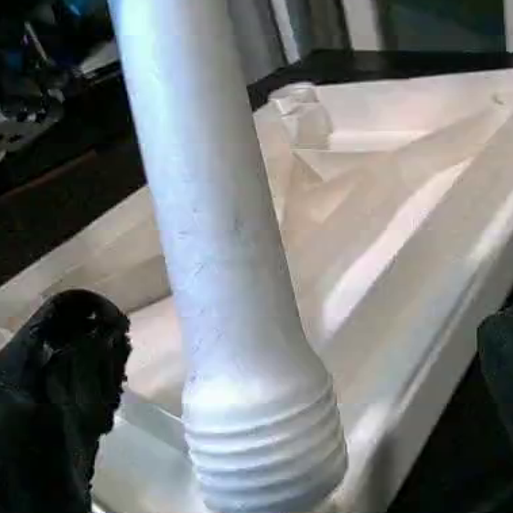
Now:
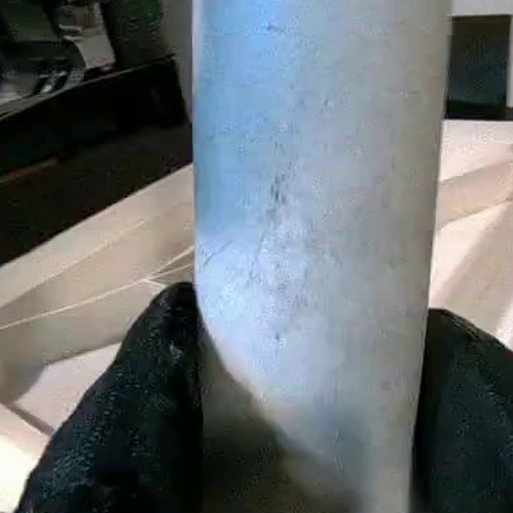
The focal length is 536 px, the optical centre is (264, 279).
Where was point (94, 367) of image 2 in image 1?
hidden
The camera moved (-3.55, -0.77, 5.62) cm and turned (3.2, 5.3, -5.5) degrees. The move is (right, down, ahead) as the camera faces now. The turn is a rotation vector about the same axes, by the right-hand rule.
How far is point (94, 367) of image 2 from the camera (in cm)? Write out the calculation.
In image 1: hidden, so can't triangulate
Estimated depth ≈ 28.2 cm
